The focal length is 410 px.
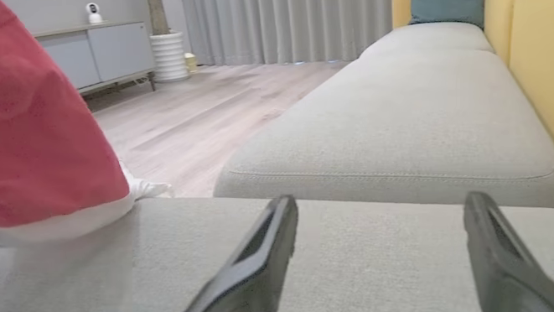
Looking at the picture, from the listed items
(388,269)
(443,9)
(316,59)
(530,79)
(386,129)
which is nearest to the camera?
(388,269)

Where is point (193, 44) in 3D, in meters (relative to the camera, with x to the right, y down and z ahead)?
(-0.790, -1.088, 4.389)

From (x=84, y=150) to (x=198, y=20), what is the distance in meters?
4.12

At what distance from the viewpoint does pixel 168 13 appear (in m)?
3.97

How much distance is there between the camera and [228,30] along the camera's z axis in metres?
4.19

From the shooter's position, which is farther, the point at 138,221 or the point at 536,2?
the point at 536,2

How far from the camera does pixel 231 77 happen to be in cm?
358.0

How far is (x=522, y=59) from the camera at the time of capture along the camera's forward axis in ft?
3.45

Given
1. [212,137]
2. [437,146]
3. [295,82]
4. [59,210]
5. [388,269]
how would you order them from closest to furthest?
[388,269], [59,210], [437,146], [212,137], [295,82]

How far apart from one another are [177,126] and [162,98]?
2.666ft

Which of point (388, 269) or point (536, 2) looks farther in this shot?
point (536, 2)

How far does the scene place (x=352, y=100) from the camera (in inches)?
33.79

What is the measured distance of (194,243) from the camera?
0.39 m

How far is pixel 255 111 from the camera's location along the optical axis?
8.010ft

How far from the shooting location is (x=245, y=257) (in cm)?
9.1

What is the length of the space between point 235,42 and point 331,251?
159.88 inches

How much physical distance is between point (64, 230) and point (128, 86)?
343.9cm

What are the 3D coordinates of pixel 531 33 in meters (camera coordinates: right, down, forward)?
(0.645, -0.319, 0.955)

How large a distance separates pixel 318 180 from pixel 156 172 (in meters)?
1.22

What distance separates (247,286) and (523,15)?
1304 millimetres

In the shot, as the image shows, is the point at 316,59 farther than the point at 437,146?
Yes

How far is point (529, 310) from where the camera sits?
64mm

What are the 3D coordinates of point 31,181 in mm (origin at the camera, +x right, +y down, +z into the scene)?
(-192, 21, 377)
